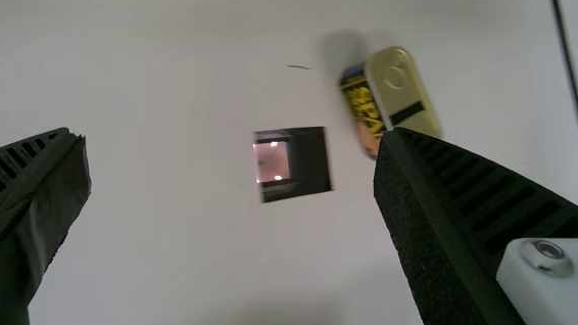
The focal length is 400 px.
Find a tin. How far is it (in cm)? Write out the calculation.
Location: (402, 98)
Edge pixels: (353, 114), (424, 88)
Span in pixels = sqrt((424 - 353)**2 + (114 - 88)**2) = 76 px
True span ~ 6.6 cm
Distance from the camera = focal length * true span / span in pixels = 400 * 6.6 / 76 = 34.7 cm
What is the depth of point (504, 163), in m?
0.46
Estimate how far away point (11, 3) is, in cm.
29.0
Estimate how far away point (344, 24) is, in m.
0.40
